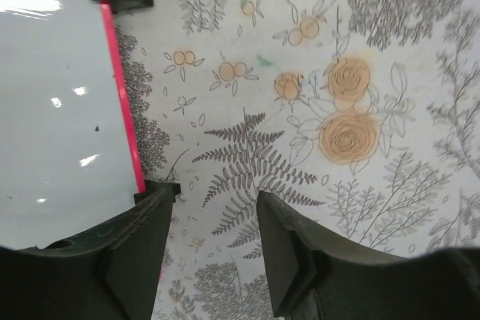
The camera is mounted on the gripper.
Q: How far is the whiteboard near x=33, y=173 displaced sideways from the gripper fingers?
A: 11.6 cm left.
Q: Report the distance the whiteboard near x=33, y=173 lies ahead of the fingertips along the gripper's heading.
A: Approximately 3.1 cm.
